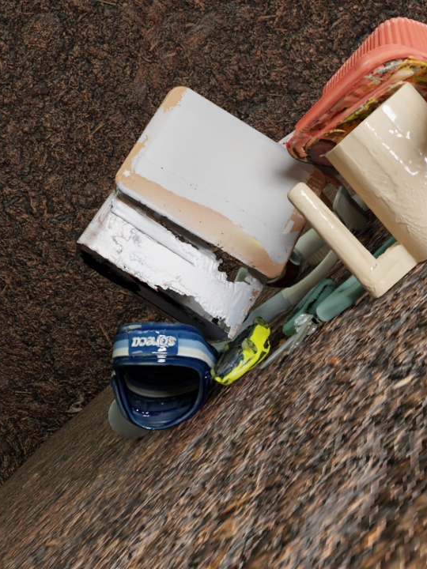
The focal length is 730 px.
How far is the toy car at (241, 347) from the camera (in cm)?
68.7
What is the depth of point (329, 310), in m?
0.620
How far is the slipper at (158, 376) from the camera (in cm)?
74.2
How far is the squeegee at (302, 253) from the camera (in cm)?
81.8
